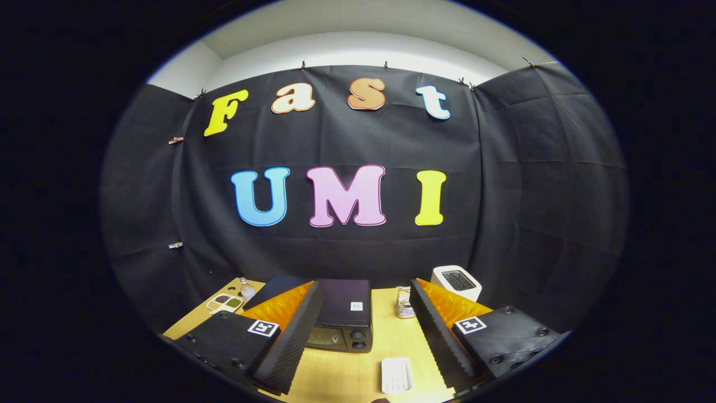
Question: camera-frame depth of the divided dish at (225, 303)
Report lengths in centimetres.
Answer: ~50.3 centimetres

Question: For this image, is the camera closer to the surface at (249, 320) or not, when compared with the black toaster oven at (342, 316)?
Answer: yes

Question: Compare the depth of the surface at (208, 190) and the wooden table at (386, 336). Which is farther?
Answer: the surface at (208, 190)

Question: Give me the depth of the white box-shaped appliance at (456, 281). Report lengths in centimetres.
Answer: ~48.8 centimetres

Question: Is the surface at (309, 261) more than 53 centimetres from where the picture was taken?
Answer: yes

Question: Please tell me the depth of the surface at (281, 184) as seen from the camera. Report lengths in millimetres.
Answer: ~834 millimetres

